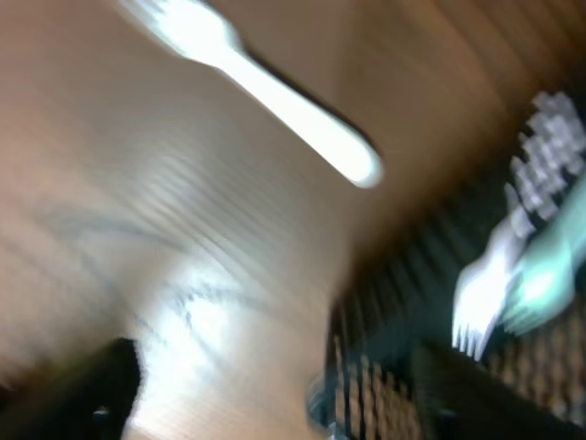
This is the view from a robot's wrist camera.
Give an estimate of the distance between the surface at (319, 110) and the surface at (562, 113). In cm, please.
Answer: Approximately 13.6 cm.
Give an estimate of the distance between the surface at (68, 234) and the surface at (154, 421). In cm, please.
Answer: Approximately 16.6 cm.
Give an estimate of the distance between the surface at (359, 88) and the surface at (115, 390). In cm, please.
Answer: Approximately 19.3 cm.
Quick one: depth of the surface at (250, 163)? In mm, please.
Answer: Approximately 239 mm.
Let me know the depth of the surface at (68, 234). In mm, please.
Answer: Approximately 254 mm.
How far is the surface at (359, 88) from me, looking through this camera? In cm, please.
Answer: Approximately 22.4 cm.
